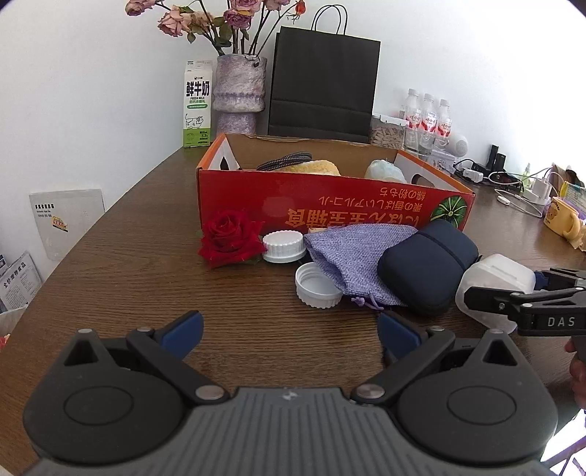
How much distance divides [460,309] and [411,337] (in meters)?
0.143

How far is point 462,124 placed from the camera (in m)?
0.730

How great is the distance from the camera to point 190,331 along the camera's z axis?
117 mm

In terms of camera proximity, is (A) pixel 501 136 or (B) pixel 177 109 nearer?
(B) pixel 177 109

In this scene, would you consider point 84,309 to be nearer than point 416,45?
Yes

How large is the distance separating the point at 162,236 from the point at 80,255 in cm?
9.6

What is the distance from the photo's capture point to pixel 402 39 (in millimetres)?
589

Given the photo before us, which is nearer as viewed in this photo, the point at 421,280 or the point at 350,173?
the point at 421,280

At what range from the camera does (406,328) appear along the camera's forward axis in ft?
0.349

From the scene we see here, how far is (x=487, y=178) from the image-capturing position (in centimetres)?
72.8

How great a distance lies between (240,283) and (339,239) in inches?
3.67

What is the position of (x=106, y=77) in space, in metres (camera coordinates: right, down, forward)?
(-0.565, -0.515, 0.574)

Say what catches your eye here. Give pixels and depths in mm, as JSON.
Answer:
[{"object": "cardboard box", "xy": [330, 205], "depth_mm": 269}, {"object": "milk carton", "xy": [197, 106], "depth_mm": 591}]

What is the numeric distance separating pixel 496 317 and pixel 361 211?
0.558 ft

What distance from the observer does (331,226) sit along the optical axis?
0.929 ft

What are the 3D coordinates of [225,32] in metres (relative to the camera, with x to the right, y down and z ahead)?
(-0.155, -0.503, 0.488)

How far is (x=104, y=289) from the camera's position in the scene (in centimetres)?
19.1

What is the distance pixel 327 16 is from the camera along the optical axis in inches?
21.56
